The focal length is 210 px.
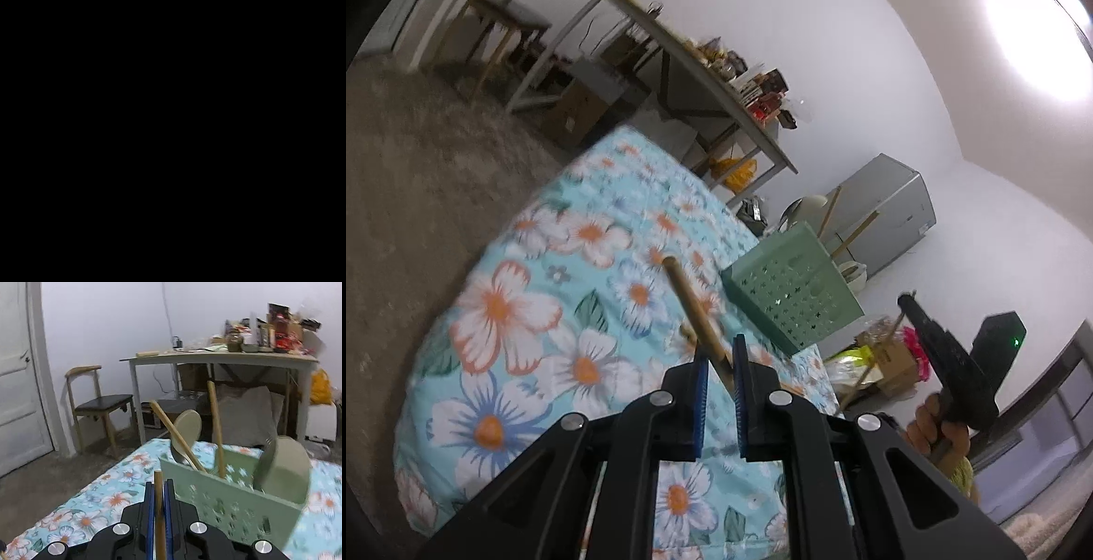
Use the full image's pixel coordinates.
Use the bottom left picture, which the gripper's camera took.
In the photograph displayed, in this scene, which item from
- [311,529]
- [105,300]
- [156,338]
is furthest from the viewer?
[156,338]

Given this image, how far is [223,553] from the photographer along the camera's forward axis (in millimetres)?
62

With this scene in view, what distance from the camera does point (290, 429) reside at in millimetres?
1581

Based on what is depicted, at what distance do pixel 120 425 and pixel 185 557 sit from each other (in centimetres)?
209.9

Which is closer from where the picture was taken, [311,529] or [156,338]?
[311,529]

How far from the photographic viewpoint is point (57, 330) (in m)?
1.378

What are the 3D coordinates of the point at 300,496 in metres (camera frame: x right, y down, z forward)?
(0.139, 0.076, 0.182)

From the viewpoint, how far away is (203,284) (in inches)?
82.17

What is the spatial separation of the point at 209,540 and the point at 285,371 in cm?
194.6

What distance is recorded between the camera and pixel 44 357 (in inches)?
54.41

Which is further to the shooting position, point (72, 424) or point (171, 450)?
point (72, 424)

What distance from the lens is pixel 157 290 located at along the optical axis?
2295 millimetres

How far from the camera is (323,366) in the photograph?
165.1 centimetres

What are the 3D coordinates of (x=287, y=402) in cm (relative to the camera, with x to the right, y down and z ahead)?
(93.5, -16.6, 150.5)

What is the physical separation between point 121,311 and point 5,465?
1.824 m

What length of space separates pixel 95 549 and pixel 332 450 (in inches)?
72.48

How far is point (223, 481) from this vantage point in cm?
20.5
